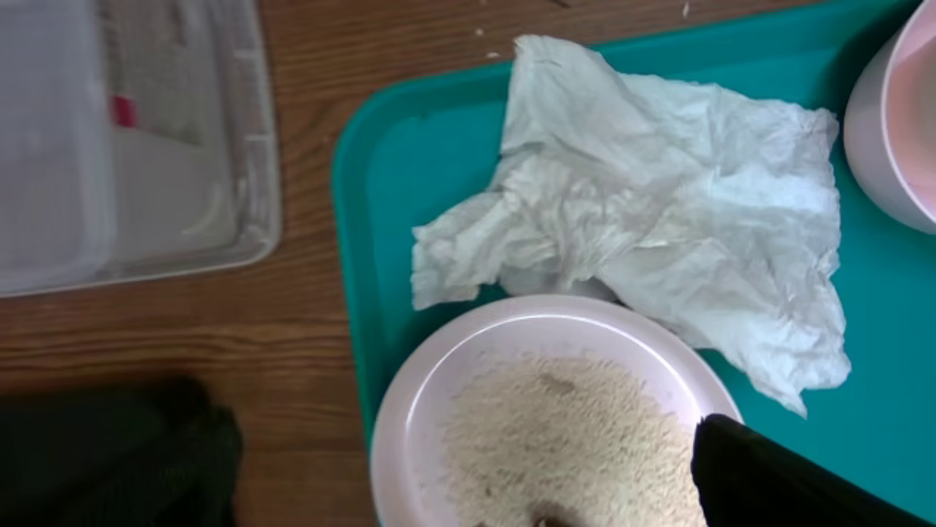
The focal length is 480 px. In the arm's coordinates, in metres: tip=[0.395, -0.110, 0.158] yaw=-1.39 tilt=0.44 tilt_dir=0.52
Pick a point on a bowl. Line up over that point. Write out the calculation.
Bowl: pixel (547, 324)
Going straight down, the gripper lands at: (512, 321)
Gap right in the picture ≈ 0.017 m
Gap up in the picture ≈ -0.001 m
Picture right, in the arm's axes = (cos(yaw), sin(yaw)) = (cos(-1.39), sin(-1.39)) = (0.180, -0.984)
Picture up, in the arm's axes = (-sin(yaw), cos(yaw)) = (0.984, 0.180)
Move = gap right · picture right + gap up · picture up = 0.017 · (0.180, -0.984) + (-0.001) · (0.984, 0.180) = (0.002, -0.017) m
Target = tip + move = (0.395, -0.110) + (0.002, -0.017) = (0.397, -0.127) m
Distance to move = √(0.002² + (-0.017)²) = 0.017 m
Lined up to begin with (within 0.02 m)? 0.017 < 0.02, so yes
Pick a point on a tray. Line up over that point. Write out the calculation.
Tray: pixel (791, 56)
Going straight down, the gripper lands at: (512, 321)
Gap right in the picture ≈ 0.129 m
Gap up in the picture ≈ 0.128 m
Picture right, in the arm's axes = (cos(yaw), sin(yaw)) = (cos(-1.39), sin(-1.39)) = (0.180, -0.984)
Picture up, in the arm's axes = (-sin(yaw), cos(yaw)) = (0.984, 0.180)
Move = gap right · picture right + gap up · picture up = 0.129 · (0.180, -0.984) + 0.128 · (0.984, 0.180) = (0.149, -0.104) m
Target = tip + move = (0.395, -0.110) + (0.149, -0.104) = (0.544, -0.214) m
Distance to move = √(0.149² + (-0.104)²) = 0.182 m
Lined up to begin with (within 0.02 m)? 0.182 ≥ 0.02, so no
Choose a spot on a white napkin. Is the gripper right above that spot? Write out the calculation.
White napkin: pixel (658, 204)
Going straight down, the gripper lands at: (512, 321)
Gap right in the picture ≈ 0.065 m
Gap up in the picture ≈ 0.056 m
Picture right, in the arm's axes = (cos(yaw), sin(yaw)) = (cos(-1.39), sin(-1.39)) = (0.180, -0.984)
Picture up, in the arm's axes = (-sin(yaw), cos(yaw)) = (0.984, 0.180)
Move = gap right · picture right + gap up · picture up = 0.065 · (0.180, -0.984) + 0.056 · (0.984, 0.180) = (0.067, -0.054) m
Target = tip + move = (0.395, -0.110) + (0.067, -0.054) = (0.462, -0.164) m
Distance to move = √(0.067² + (-0.054)²) = 0.086 m
Lined up (within 0.02 m)? 0.086 ≥ 0.02, so no
